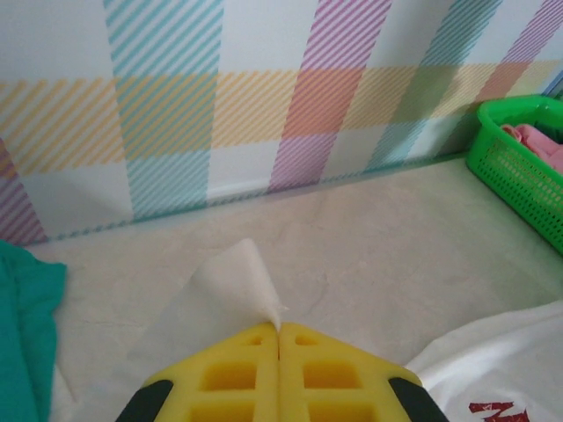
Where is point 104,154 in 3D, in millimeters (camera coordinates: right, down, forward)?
(-160, -54, 319)

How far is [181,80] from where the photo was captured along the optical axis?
299 mm

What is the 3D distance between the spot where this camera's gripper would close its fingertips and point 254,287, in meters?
0.021

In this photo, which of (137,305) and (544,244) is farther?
(544,244)

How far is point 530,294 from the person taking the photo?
0.444 metres

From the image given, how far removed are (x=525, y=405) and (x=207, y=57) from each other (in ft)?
1.485

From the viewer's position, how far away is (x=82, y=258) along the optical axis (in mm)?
342

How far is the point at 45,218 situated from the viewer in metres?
0.341

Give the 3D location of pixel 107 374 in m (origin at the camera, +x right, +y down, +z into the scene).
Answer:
(-0.139, 0.134, 0.281)

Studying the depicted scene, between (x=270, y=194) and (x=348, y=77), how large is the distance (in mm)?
181

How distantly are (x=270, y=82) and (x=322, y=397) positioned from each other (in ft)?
1.075

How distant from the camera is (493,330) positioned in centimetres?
39.5

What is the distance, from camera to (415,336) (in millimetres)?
368

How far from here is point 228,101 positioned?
33.9cm

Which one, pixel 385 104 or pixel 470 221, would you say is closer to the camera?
pixel 385 104

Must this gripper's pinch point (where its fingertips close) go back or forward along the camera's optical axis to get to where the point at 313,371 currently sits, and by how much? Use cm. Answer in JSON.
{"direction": "back", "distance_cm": 2.1}

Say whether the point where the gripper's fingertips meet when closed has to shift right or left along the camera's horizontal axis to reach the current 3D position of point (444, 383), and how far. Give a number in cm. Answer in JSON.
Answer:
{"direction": "right", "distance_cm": 16.7}

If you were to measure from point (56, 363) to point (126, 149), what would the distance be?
0.192m

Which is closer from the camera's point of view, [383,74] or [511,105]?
[383,74]

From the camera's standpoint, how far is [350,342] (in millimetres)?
347

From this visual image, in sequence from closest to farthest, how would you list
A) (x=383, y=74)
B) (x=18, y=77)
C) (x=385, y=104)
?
1. (x=18, y=77)
2. (x=383, y=74)
3. (x=385, y=104)

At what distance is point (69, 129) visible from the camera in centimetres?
28.6

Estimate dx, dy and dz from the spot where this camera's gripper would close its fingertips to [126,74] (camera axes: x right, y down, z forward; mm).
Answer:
(-121, -145, 181)

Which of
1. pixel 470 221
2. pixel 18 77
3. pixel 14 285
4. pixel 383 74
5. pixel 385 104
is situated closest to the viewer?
pixel 18 77

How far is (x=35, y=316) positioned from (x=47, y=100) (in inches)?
6.81

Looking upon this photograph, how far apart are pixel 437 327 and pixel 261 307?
0.348m

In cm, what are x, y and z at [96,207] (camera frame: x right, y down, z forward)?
(-18.9, -0.5, 36.0)
